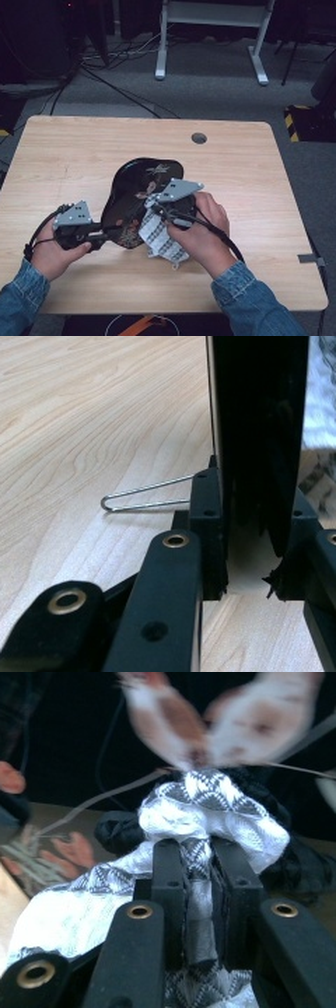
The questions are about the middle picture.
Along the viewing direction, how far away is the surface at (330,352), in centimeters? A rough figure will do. Approx. 13 cm
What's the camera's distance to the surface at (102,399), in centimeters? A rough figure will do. Approx. 29 cm
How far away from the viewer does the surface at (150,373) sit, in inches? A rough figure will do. Approx. 13 in
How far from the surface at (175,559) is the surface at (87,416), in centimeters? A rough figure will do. Approx. 23 cm
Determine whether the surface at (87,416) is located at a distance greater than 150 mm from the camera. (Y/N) Y
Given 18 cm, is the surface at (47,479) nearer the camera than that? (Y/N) N
